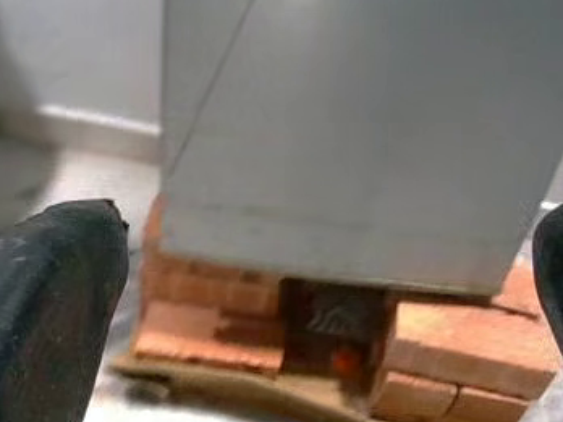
Operator: How much distance separates the camera from pixel 416,380 (metres)?
Robot: 0.879
Operator: Farther one, pixel 541,254 or pixel 5,257?
Robot: pixel 541,254
Operator: Need the closer of pixel 427,350 and pixel 84,369 to the camera.
Robot: pixel 84,369
Operator: Camera-to-pixel 382,345 range (metres)?
Robot: 0.921
Operator: Pixel 382,345 to pixel 541,254, how far (metres)?
Robot: 0.848
